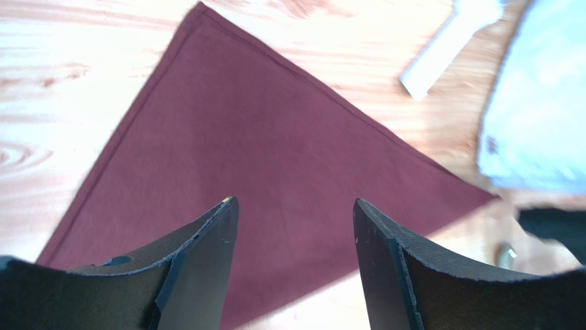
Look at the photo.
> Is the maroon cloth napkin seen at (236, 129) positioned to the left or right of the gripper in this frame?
The answer is left.
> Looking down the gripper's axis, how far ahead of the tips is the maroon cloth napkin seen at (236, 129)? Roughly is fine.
The maroon cloth napkin seen at (236, 129) is 6 inches ahead.
